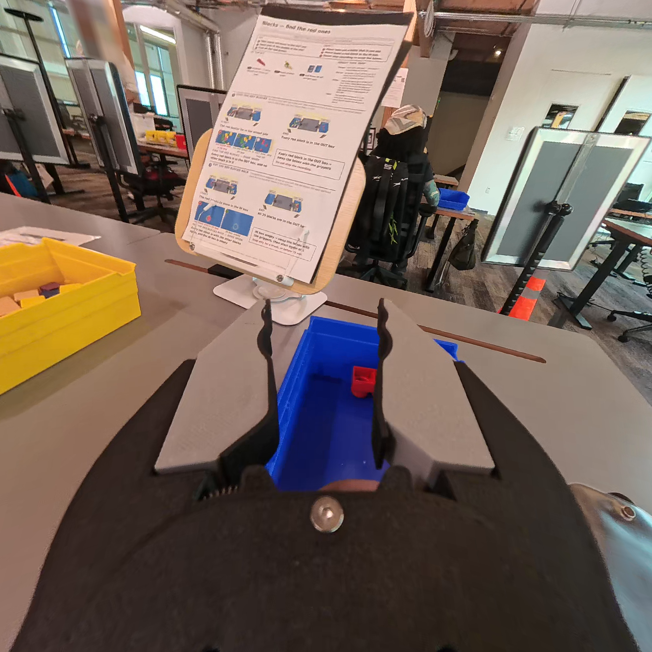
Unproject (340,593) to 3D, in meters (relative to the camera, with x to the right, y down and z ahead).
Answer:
(0.002, 0.040, 0.041)

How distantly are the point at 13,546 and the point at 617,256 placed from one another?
3311mm

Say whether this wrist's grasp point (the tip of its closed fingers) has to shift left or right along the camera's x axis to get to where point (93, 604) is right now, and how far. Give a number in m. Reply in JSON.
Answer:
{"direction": "left", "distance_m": 0.033}

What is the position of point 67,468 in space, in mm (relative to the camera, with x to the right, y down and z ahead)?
(-274, 151, 290)

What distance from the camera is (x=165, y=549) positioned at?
4.5cm

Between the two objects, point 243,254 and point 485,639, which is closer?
point 485,639

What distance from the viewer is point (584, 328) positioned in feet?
7.480

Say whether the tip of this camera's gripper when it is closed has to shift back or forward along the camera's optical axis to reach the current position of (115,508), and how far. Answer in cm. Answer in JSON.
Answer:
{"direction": "back", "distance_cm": 9.9}

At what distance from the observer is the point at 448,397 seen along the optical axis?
0.078 m

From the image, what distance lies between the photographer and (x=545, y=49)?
14.976 ft

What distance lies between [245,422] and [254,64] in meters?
0.665

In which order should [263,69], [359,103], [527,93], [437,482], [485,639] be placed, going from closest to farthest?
[485,639], [437,482], [359,103], [263,69], [527,93]

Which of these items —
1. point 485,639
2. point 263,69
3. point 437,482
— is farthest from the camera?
point 263,69

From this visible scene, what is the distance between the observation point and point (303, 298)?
2.074 ft

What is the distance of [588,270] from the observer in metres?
3.614

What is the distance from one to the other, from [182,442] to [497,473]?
7.2 cm

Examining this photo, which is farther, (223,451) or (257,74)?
(257,74)

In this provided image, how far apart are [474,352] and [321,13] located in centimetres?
67.9

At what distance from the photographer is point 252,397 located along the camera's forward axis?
0.255ft

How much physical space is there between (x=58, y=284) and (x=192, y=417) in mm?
658

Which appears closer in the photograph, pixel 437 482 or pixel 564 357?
pixel 437 482

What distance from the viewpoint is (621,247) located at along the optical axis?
2149mm

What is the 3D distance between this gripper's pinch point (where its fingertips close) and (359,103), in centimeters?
44.3

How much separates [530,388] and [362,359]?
31.4 centimetres

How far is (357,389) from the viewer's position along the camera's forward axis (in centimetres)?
39.7

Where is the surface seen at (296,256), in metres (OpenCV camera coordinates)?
(-0.049, -0.115, 0.453)

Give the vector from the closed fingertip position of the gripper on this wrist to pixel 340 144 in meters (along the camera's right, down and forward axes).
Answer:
(0.023, -0.274, 0.282)
